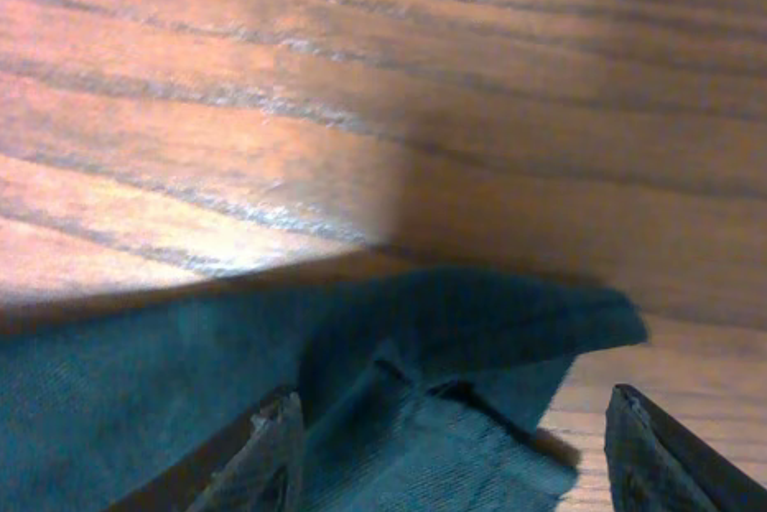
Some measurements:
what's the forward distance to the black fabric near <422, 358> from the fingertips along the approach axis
2.8 cm
